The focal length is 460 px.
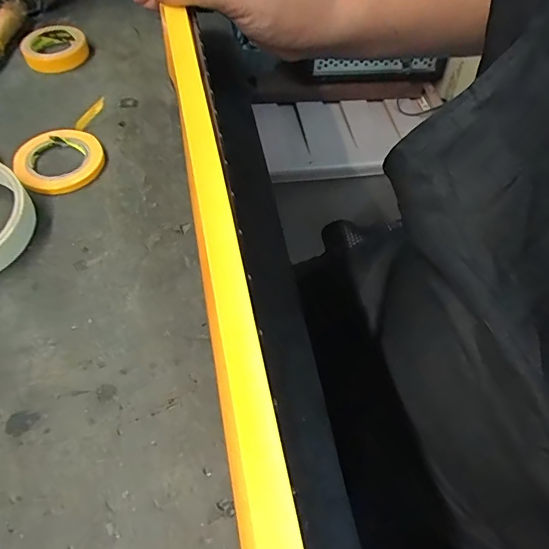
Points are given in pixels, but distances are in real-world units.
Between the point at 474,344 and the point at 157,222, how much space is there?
20.8 centimetres

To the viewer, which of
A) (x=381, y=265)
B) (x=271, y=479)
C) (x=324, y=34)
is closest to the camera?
(x=271, y=479)

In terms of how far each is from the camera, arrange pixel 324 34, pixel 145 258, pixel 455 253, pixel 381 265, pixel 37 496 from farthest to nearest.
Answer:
pixel 381 265, pixel 324 34, pixel 145 258, pixel 455 253, pixel 37 496

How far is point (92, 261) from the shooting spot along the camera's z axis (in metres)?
0.280

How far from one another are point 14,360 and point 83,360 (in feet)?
0.116

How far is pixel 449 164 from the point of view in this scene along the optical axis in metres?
0.238

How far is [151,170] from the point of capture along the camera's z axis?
0.325 meters

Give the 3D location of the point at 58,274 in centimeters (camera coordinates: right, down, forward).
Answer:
(-12.9, 0.0, 27.6)

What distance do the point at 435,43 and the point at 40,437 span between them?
0.409 meters

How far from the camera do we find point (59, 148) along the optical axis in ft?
1.097

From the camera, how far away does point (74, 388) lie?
23.6cm

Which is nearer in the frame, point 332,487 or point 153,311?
point 332,487

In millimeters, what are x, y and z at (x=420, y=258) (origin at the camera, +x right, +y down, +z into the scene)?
(132, -15, 416)

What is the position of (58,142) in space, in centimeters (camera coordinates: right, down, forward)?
(-15.6, -9.5, 33.4)

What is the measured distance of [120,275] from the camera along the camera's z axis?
0.274m

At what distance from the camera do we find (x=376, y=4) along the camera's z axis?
359 millimetres

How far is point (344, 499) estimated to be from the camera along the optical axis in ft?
0.697

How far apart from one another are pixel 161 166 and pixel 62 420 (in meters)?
0.183

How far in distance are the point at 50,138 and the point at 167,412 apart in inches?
8.77

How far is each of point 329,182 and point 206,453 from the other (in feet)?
2.501

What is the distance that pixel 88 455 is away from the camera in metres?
0.218

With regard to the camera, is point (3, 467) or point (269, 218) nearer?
point (3, 467)
